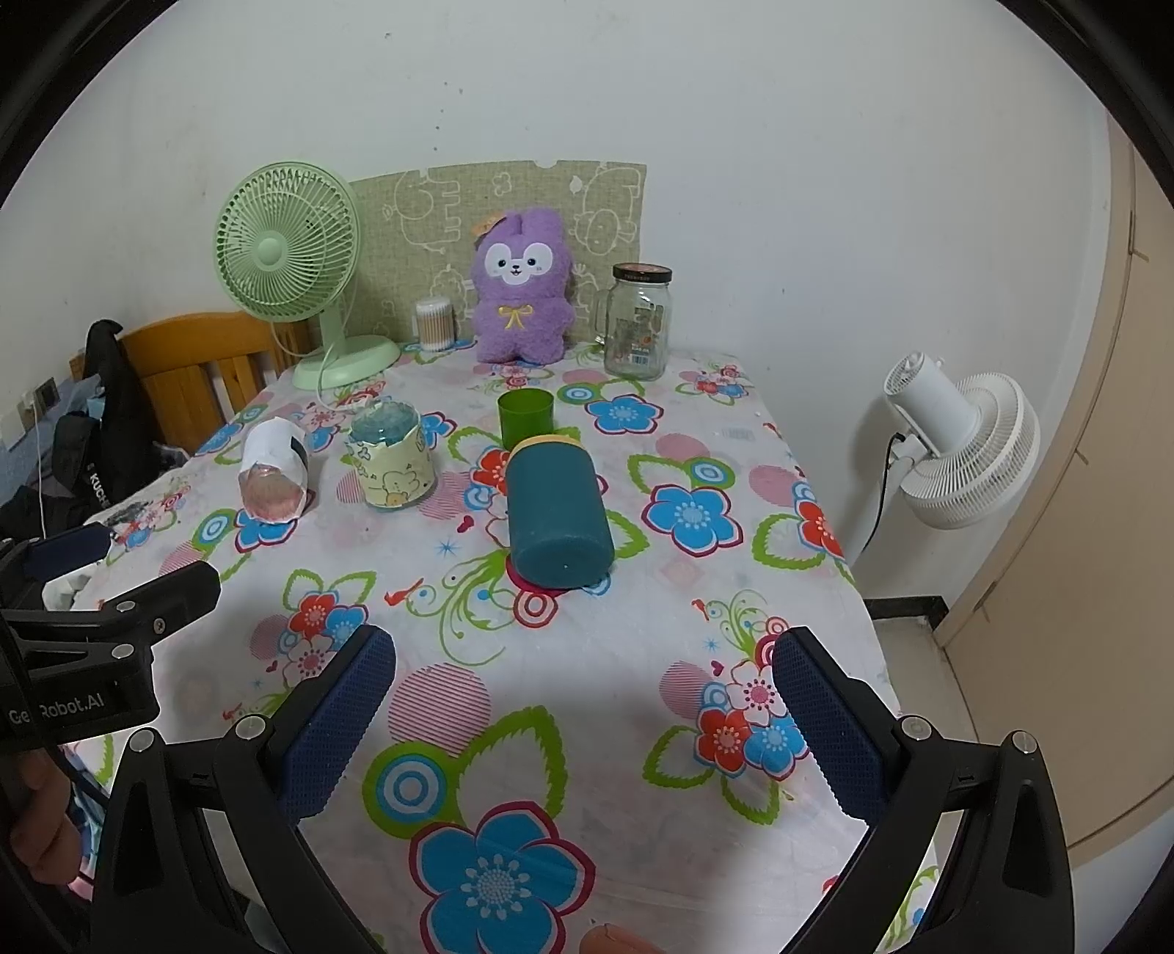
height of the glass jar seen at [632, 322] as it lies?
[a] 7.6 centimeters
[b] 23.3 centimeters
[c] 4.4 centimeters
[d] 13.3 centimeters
[d]
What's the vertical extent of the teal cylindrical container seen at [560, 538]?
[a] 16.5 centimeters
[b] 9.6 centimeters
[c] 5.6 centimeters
[c]
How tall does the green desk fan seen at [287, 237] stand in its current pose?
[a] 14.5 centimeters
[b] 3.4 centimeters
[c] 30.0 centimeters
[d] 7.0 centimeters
[c]
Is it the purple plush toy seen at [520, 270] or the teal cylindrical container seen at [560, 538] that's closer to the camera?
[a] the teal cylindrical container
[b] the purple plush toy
[a]
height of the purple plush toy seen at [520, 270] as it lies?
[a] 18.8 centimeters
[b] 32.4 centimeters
[a]
